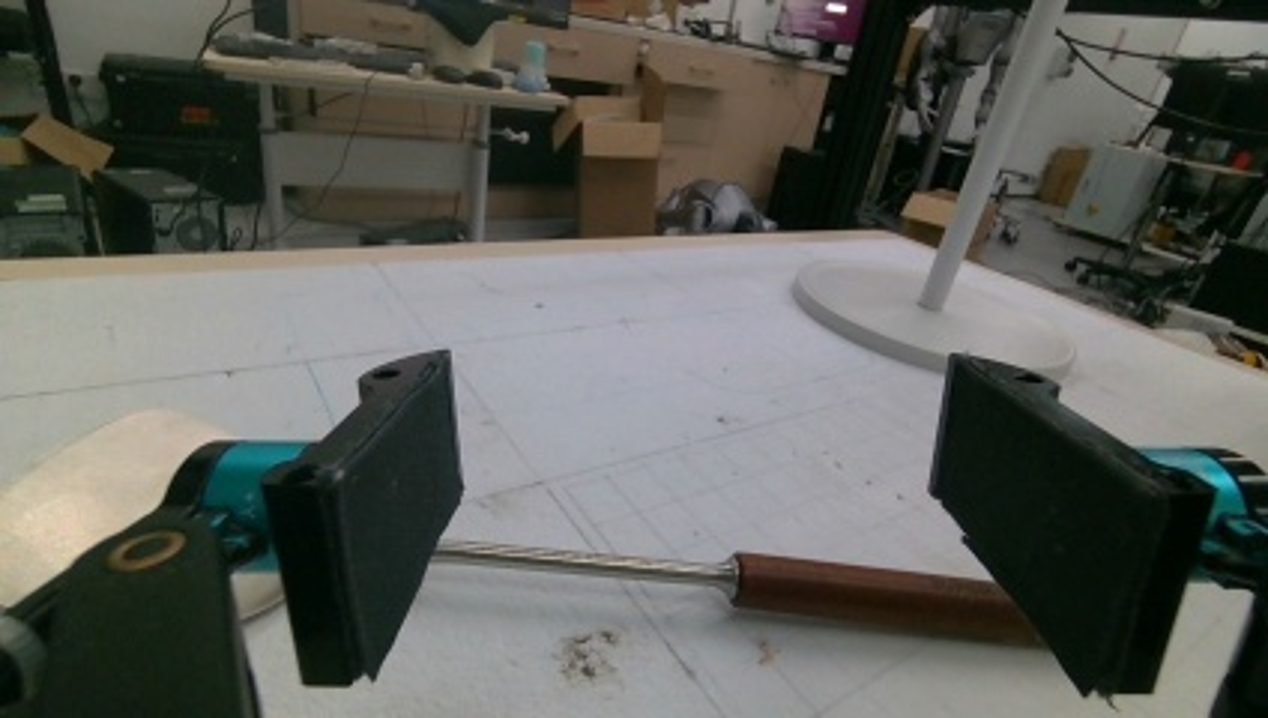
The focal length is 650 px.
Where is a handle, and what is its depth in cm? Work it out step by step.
Location: (877, 596)
Endpoints: (885, 622), (891, 571)
Apparent span = √((891 - 885)² + (622 - 571)²) = 51 px
Real span ≈ 1.6 cm
Distance = focal length × real span / apparent span = 650 × 1.6 / 51 = 20.4 cm
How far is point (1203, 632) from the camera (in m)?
0.239
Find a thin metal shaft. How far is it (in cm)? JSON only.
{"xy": [456, 551], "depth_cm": 20.1}
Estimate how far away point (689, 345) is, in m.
0.400
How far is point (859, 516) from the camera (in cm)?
27.1
